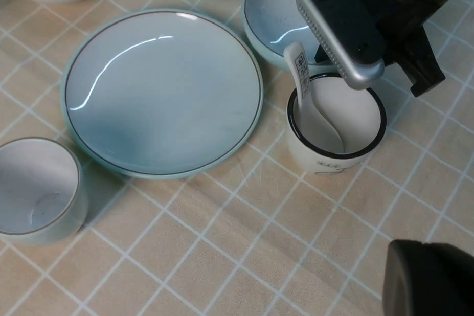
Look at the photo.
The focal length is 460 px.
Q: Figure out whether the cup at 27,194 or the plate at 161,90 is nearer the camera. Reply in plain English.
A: Should be the cup.
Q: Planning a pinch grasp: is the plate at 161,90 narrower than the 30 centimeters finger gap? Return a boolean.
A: true
